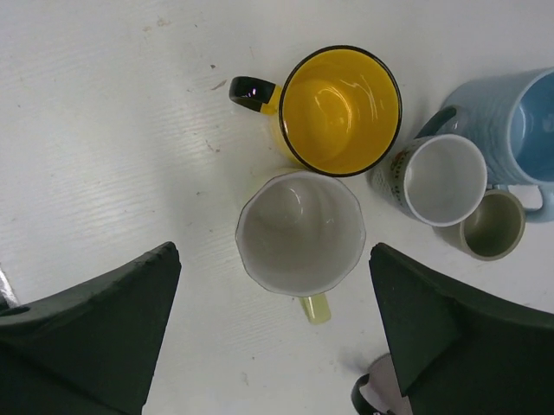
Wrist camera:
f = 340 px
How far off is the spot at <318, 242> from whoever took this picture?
About 258 mm.
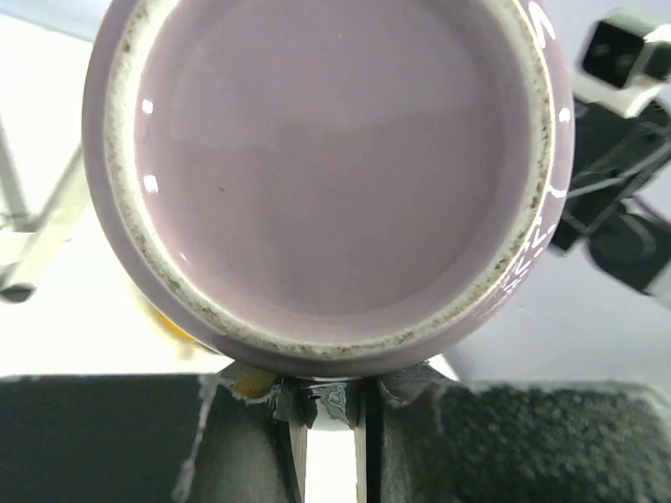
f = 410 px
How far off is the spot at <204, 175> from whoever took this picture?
About 77 mm.
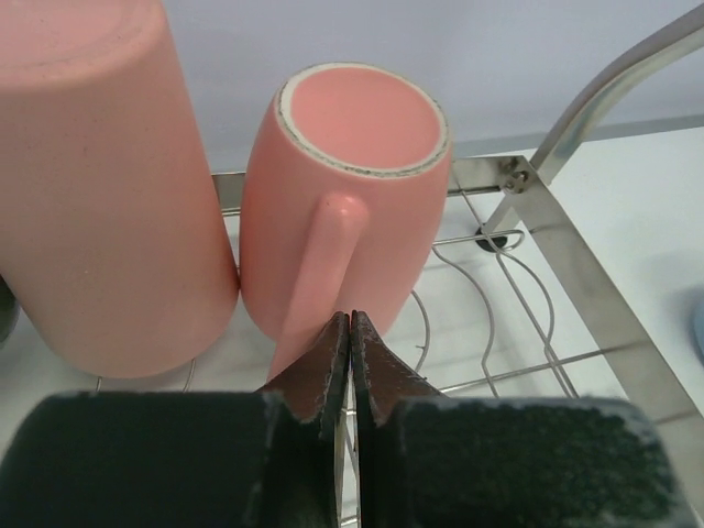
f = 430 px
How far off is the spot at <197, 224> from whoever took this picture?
About 143 mm.
